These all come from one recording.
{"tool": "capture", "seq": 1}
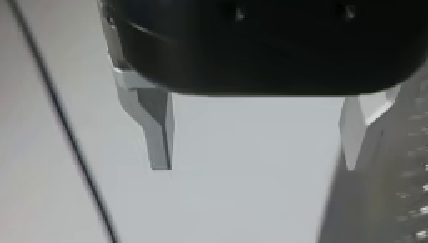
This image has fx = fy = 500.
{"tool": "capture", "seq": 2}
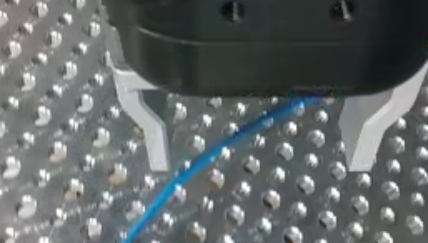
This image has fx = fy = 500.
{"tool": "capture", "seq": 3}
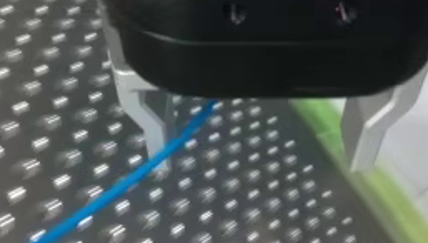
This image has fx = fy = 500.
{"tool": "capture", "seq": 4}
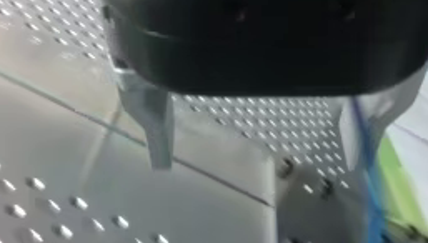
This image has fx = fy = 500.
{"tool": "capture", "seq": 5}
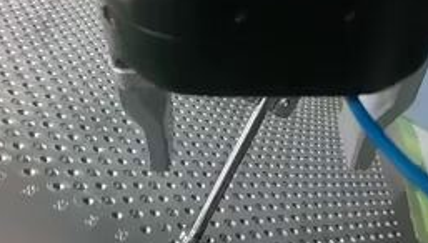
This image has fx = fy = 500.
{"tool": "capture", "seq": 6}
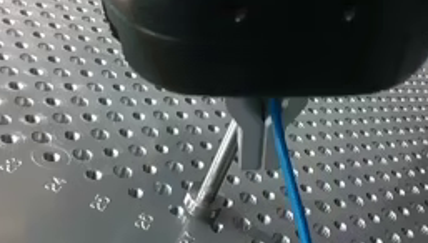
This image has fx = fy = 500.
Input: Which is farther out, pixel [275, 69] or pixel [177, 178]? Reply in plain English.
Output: Out of pixel [275, 69] and pixel [177, 178], the one further from the camera is pixel [177, 178].
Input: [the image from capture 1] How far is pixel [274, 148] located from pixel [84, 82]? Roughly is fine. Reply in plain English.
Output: As the crow flies, pixel [274, 148] to pixel [84, 82] is 20 centimetres.
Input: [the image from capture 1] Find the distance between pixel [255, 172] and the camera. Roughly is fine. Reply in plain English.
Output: Pixel [255, 172] lies at roughly 39 centimetres from the camera.
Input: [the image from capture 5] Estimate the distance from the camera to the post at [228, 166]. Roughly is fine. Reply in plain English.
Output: The camera is separated from the post at [228, 166] by 30 centimetres.
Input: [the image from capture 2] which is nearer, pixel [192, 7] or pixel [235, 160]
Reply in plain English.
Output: Checking pixel [192, 7] against pixel [235, 160], the one with less depth is pixel [192, 7].
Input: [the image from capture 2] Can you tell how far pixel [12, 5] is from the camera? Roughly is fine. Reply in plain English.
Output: The camera sees pixel [12, 5] at a depth of 26 centimetres.
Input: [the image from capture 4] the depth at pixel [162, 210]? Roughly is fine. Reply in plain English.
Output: The z-distance from the camera to pixel [162, 210] is 25 centimetres.
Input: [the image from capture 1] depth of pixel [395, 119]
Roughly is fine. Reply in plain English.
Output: The z-distance from the camera to pixel [395, 119] is 41 centimetres.
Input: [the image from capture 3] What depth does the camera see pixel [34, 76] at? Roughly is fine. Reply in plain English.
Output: Relative to the camera, pixel [34, 76] sits at a depth of 24 centimetres.
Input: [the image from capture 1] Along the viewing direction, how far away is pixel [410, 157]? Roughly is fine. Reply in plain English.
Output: The scene depth at pixel [410, 157] is 38 centimetres.
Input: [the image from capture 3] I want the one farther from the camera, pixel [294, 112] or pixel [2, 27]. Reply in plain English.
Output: Given pixel [294, 112] and pixel [2, 27], the farther one from the lens is pixel [294, 112].
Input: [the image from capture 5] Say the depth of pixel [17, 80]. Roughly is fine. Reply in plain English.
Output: Relative to the camera, pixel [17, 80] sits at a depth of 41 centimetres.
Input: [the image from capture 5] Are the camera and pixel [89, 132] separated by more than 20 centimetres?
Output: yes
